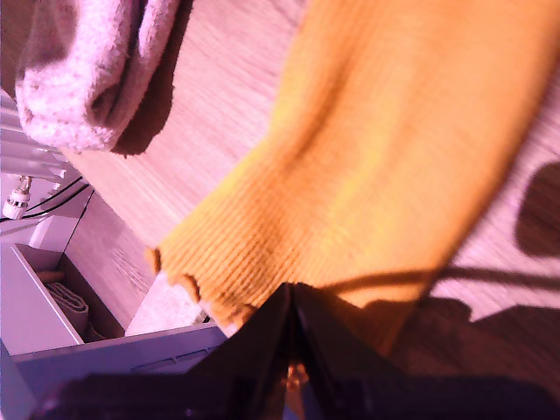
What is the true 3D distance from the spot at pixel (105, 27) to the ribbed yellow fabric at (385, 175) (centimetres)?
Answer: approx 11.9cm
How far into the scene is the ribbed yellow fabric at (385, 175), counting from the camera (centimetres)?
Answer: Close to 11.9cm.
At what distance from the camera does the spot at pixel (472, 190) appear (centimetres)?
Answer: It's about 10.8cm away.
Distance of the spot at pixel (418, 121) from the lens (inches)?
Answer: That's 4.5in.
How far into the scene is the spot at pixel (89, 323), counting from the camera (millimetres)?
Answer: About 1345mm.
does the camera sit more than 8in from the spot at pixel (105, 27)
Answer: No
